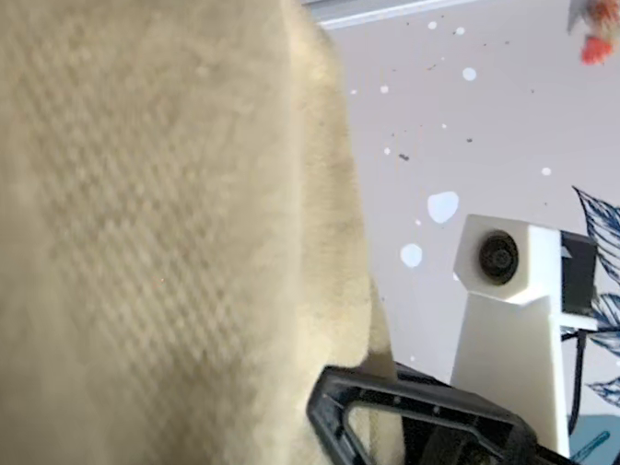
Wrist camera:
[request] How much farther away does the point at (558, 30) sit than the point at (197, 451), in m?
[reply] Behind the point at (197, 451), at a greater camera distance, sits the point at (558, 30), by 0.599m.
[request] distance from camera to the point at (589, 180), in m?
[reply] Measured from the camera, the point at (589, 180) is 0.678m away.
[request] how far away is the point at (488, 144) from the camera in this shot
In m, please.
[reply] Looking through the camera, the point at (488, 144) is about 0.700m away.
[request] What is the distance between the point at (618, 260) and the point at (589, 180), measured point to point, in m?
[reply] The Euclidean distance from the point at (618, 260) to the point at (589, 180) measures 0.074m.
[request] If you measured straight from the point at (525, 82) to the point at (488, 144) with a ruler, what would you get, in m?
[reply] The 3D distance between the point at (525, 82) and the point at (488, 144) comes to 0.068m.
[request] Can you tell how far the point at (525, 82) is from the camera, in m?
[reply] Relative to the camera, the point at (525, 82) sits at a depth of 0.684m.
